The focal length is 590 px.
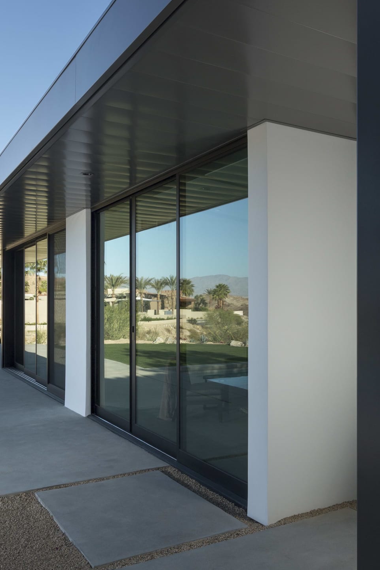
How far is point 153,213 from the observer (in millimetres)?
6237

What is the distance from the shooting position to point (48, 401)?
9.22 metres

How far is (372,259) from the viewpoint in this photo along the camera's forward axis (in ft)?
3.64

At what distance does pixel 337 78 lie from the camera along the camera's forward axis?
316 cm

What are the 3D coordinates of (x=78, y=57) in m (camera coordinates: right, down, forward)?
(-0.65, -1.34, 3.66)

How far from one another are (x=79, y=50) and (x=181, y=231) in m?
2.19

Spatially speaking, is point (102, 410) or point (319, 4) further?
point (102, 410)

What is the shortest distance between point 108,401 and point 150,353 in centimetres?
159

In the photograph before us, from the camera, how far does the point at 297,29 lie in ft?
8.47

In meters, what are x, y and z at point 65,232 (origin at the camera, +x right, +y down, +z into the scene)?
(-1.83, -0.76, 9.13)

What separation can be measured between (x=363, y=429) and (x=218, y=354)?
12.5ft

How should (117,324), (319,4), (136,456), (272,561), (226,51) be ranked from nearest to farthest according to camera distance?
(319,4) < (226,51) < (272,561) < (136,456) < (117,324)

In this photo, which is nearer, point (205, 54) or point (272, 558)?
point (205, 54)

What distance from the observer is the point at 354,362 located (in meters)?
4.77

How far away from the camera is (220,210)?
4942mm

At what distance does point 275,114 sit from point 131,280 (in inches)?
129

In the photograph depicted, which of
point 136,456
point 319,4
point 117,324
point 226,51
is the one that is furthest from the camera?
point 117,324

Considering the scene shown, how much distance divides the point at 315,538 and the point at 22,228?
798 cm

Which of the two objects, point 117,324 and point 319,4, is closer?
point 319,4

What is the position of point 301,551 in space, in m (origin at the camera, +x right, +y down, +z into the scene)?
(0.69, 1.66, 3.50)

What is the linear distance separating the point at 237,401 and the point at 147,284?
6.85ft

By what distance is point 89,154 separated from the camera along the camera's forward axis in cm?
507

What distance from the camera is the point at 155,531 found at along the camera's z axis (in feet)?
12.8
